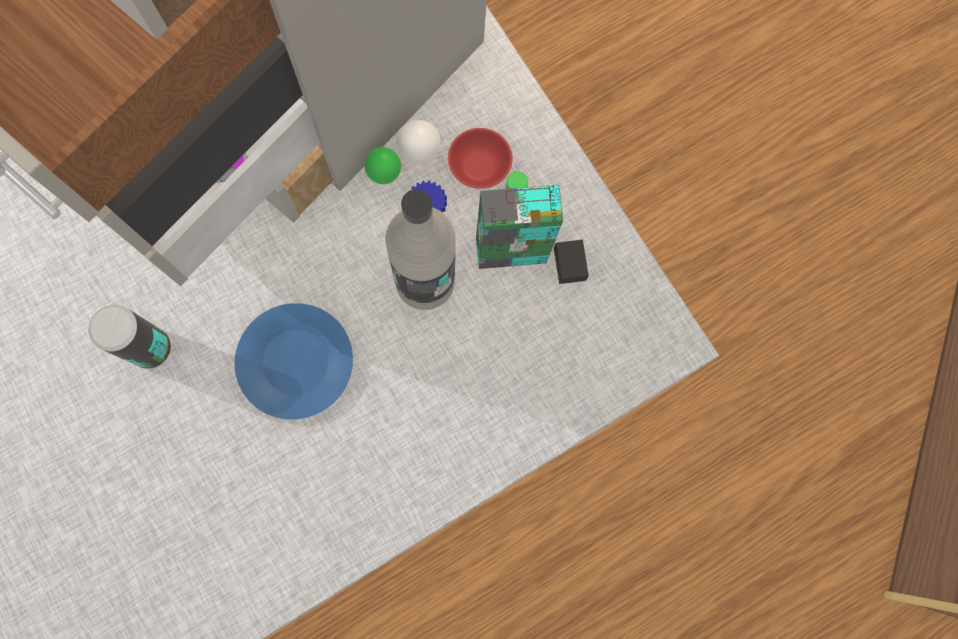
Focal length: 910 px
Input: Using depth, how far is the can at <129, 337> from the spot at <689, 267> (cm)? Leave out the unit.
Output: 134.5
Input: Using depth, how far is the ball at <382, 165> from the bottle at <421, 252> (cm)? Leave out the unit.
Output: 24.3
Input: Using depth, how far is the spot at <513, 120> from the spot at <285, 307> (cm)? Leave out the unit.
Output: 38.9
Input: Using depth, how far is the spot at <119, 260> from the spot at <275, 628> (cm)? Leave out the unit.
Output: 49.9
Input: Using depth, how far is the spot at <649, 164> from the spot at <707, 212> (cm)? Leave out the unit.
Output: 17.3
Input: Say which is nearer to the lens: the bottle at <421, 252> or the ball at <382, 165>.
Output: bottle
Input: Depth of the can at <129, 337> from the viewer (cm)? Leave out the unit.
Output: 100.1
